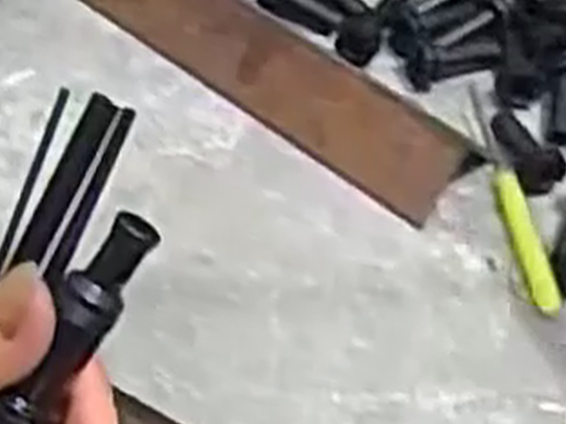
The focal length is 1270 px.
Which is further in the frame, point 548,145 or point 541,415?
point 548,145

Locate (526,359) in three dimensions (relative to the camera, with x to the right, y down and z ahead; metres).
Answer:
(0.083, 0.050, 0.441)

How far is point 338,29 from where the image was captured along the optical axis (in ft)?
1.779

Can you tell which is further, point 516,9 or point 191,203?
point 516,9

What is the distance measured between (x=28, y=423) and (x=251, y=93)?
0.205 m

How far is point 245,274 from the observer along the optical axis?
457mm

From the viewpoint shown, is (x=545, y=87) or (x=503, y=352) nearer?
(x=503, y=352)

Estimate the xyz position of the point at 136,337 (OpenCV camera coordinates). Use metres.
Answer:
(-0.050, 0.043, 0.433)

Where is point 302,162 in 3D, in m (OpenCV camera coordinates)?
(0.007, -0.019, 0.497)

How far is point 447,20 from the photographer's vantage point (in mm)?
550

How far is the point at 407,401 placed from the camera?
0.424 meters

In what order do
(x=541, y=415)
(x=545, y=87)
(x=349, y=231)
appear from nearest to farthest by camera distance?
(x=541, y=415) → (x=349, y=231) → (x=545, y=87)

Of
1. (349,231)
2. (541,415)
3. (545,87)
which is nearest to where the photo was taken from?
(541,415)

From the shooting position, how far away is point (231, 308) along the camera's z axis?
44.7cm

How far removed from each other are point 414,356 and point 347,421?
0.117 ft

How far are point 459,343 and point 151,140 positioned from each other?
14.5cm

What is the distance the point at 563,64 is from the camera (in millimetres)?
524

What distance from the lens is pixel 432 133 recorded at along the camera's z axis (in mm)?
474

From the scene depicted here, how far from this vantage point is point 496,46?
0.543m

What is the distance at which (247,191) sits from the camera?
0.485m

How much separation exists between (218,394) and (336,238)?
8.1cm

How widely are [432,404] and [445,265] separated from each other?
0.197 feet
